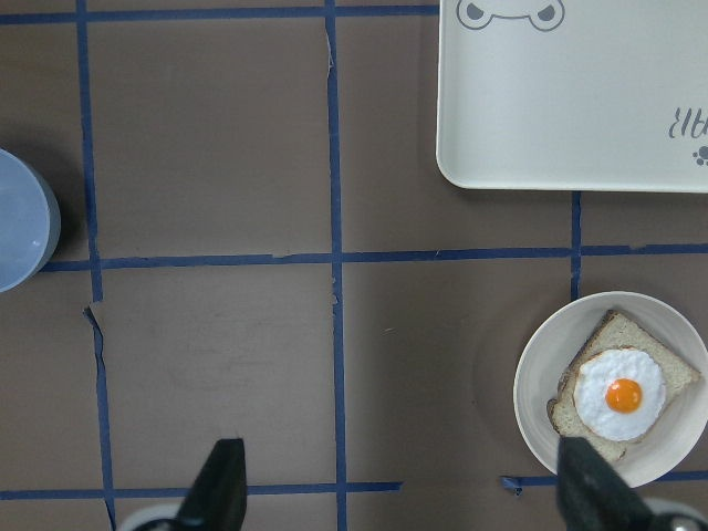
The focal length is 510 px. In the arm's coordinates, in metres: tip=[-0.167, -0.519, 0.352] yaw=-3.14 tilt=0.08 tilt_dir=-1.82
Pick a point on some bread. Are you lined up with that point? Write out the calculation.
Bread: at (615, 332)
Spot straight below the gripper: (365, 313)
Error right in the image ≈ 0.244 m
Error up in the image ≈ -0.021 m
Image right, in the arm's axes = (cos(yaw), sin(yaw)) = (cos(-3.14), sin(-3.14)) = (-1.000, -0.002)
Image up, in the arm's axes = (-sin(yaw), cos(yaw)) = (0.002, -1.000)
Move = error right × image right + error up × image up = 0.244 × (-1.000, -0.002) + (-0.021) × (0.002, -1.000) = (-0.244, 0.021) m
Goal = tip + move = (-0.167, -0.519) + (-0.244, 0.021) = (-0.411, -0.498) m
Distance to move = √((-0.244)² + 0.021²) = 0.245 m
Lined up (within 0.02 m)? 0.245 ≥ 0.02, so no
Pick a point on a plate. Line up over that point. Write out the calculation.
Plate: at (561, 336)
Spot straight below the gripper: (365, 313)
Error right in the image ≈ 0.197 m
Error up in the image ≈ -0.027 m
Image right, in the arm's axes = (cos(yaw), sin(yaw)) = (cos(-3.14), sin(-3.14)) = (-1.000, -0.002)
Image up, in the arm's axes = (-sin(yaw), cos(yaw)) = (0.002, -1.000)
Move = error right × image right + error up × image up = 0.197 × (-1.000, -0.002) + (-0.027) × (0.002, -1.000) = (-0.197, 0.027) m
Goal = tip + move = (-0.167, -0.519) + (-0.197, 0.027) = (-0.364, -0.492) m
Distance to move = √((-0.197)² + 0.027²) = 0.199 m
Lined up to begin with (within 0.02 m)? 0.199 ≥ 0.02, so no
